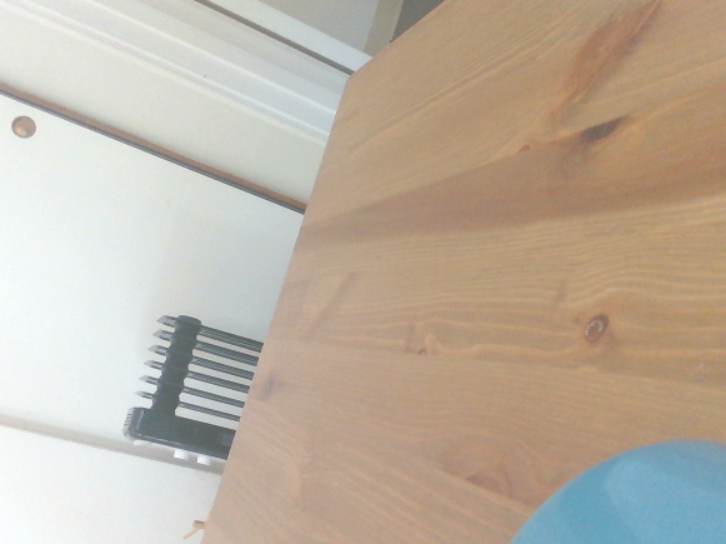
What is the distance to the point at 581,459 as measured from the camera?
233 millimetres

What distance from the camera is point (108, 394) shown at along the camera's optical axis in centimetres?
206.6

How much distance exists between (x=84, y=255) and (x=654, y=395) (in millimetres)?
2039

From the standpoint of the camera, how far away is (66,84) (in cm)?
207.8

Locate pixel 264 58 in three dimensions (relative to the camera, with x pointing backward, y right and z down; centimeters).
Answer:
(-161.1, -21.0, -45.4)

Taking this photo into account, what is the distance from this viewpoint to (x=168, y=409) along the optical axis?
1.836 metres

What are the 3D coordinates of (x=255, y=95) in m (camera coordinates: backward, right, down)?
(-1.631, -0.231, -0.380)

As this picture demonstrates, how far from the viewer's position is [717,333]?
0.668 ft

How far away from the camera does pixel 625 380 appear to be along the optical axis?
22.7 cm

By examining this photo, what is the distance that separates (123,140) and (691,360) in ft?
6.888

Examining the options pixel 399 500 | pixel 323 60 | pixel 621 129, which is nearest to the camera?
pixel 621 129

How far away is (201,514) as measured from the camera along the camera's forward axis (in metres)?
2.125

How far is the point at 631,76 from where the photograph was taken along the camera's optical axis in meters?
0.275

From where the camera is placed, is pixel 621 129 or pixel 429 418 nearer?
pixel 621 129

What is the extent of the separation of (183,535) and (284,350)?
1772 mm

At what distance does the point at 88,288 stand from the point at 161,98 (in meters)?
0.579

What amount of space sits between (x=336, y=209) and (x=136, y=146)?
68.75 inches

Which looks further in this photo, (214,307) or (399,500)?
(214,307)

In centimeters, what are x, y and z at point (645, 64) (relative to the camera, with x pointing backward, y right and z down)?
(-27.0, 9.9, -7.3)

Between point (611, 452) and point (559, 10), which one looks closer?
point (611, 452)

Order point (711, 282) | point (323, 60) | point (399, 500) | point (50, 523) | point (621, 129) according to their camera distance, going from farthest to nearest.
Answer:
point (50, 523), point (323, 60), point (399, 500), point (621, 129), point (711, 282)

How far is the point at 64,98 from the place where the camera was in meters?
2.076

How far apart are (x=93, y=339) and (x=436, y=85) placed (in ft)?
5.987
